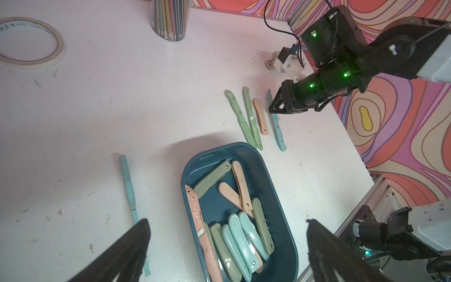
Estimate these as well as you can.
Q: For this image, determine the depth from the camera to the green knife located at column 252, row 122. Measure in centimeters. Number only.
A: 40.6
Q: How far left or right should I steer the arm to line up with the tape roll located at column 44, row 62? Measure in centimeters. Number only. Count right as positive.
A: -29.7
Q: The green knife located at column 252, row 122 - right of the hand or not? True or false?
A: true
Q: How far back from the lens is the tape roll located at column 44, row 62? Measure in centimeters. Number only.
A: 25.7
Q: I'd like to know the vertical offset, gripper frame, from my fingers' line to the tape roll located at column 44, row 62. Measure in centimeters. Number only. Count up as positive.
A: +7.6
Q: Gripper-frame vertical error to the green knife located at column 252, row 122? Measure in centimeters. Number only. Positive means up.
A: -6.1
